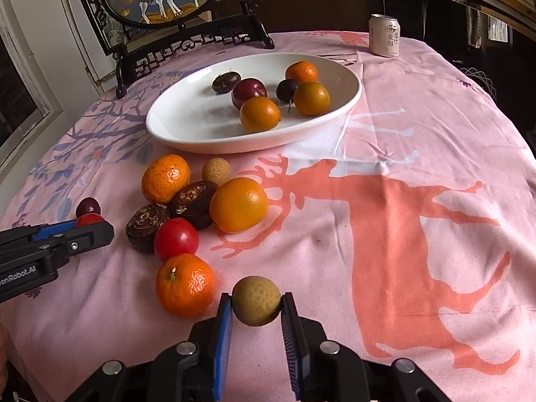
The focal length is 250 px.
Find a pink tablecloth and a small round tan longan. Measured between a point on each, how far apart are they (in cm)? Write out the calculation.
Pink tablecloth: pixel (445, 135), depth ≈ 19.6 cm
Small round tan longan: pixel (256, 300), depth ≈ 11.2 cm
Gap in the image plane ≈ 24.5 cm
Depth gap = 19.6 - 11.2 = 8.4 cm
Straight-line distance = √(gap in the image plane² + depth gap²) = √(24.5² + 8.4²) = 25.9 cm
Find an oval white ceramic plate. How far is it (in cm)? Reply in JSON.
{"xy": [181, 122], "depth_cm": 27.6}
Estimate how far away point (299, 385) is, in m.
0.06
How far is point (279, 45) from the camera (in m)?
0.45
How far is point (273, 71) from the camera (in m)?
0.32
